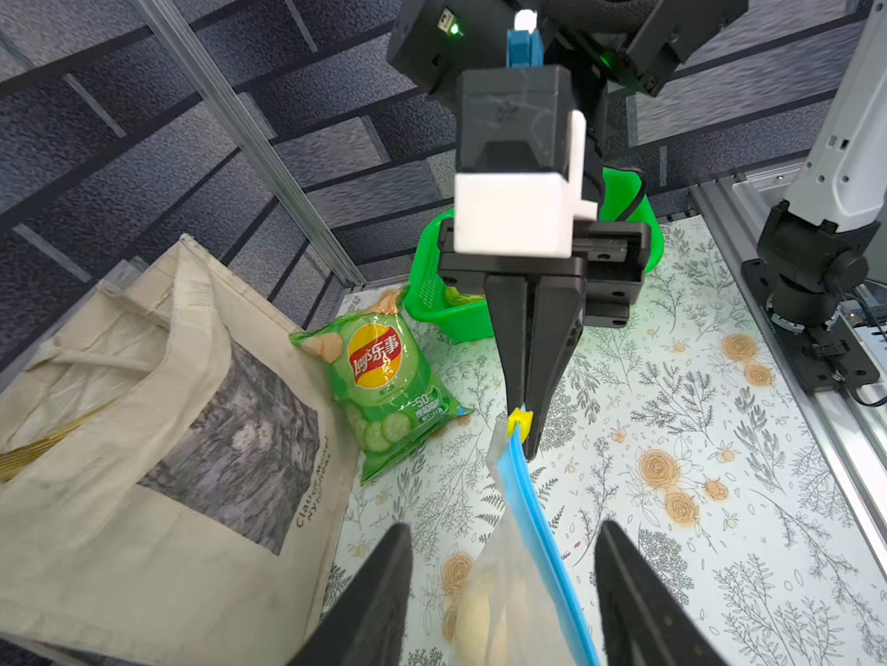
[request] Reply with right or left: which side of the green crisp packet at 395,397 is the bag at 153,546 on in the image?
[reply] left
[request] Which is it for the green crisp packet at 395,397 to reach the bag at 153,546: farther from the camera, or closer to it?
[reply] closer
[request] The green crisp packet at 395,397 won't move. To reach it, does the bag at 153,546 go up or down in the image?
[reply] up
